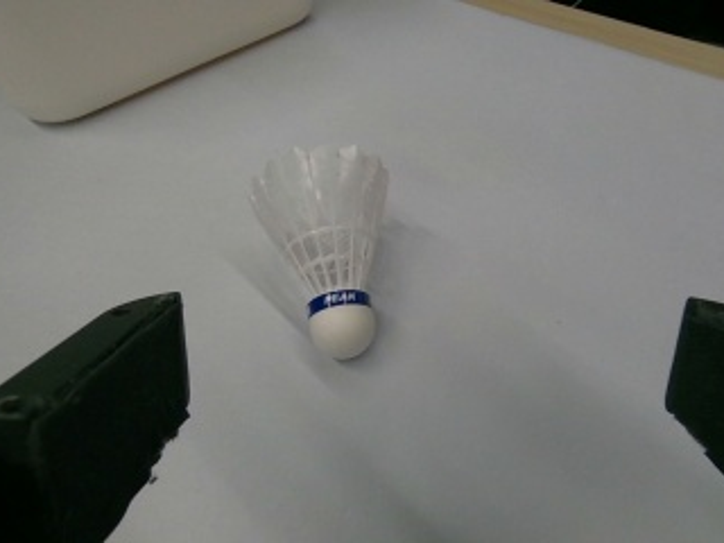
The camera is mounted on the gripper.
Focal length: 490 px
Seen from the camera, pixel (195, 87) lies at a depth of 353 mm.
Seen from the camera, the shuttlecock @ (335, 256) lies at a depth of 194 mm.
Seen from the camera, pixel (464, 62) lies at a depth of 346 mm.
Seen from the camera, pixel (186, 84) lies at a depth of 356 mm.
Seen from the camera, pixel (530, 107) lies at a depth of 303 mm.
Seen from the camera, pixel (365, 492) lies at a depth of 167 mm.
